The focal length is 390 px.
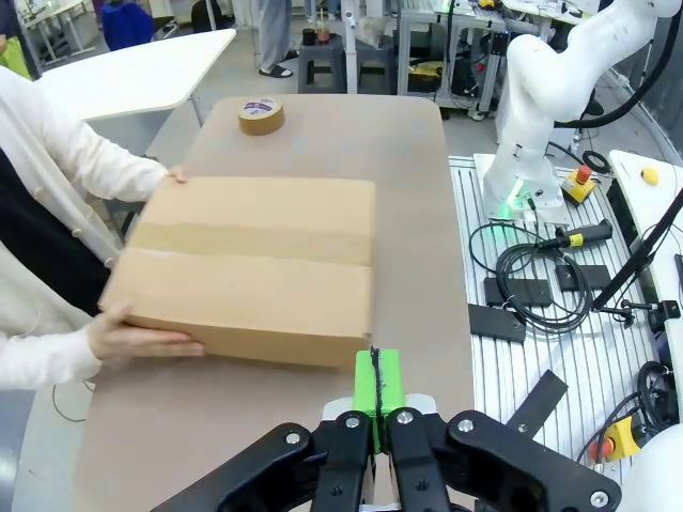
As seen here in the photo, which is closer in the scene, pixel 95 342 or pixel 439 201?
pixel 95 342

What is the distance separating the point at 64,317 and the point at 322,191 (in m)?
0.493

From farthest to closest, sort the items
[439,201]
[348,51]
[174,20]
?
[174,20] → [348,51] → [439,201]

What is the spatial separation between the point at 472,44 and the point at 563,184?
6.120ft

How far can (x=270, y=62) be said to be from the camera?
272.6 cm

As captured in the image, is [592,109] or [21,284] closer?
[21,284]

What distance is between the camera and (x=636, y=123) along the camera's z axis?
2450mm

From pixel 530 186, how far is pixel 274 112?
0.629 meters

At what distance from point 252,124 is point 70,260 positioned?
49.3 centimetres

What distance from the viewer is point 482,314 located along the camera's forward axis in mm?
734

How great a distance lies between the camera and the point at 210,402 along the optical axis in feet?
1.696

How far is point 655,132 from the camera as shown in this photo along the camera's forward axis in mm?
2396

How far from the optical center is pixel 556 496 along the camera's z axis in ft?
0.210

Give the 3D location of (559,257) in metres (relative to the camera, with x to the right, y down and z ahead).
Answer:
(0.506, 0.001, 0.803)

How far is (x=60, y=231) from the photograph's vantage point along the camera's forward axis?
0.531 m

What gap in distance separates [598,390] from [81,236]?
1024 millimetres

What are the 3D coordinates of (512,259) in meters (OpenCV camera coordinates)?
(0.383, 0.006, 0.811)

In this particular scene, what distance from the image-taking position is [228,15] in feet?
11.039

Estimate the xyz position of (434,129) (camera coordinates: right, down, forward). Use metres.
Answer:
(0.218, -0.297, 0.861)

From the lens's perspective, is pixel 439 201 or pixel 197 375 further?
pixel 439 201

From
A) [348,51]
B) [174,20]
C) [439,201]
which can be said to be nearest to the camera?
[439,201]

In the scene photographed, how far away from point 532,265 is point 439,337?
37.0 cm

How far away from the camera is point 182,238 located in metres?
0.510
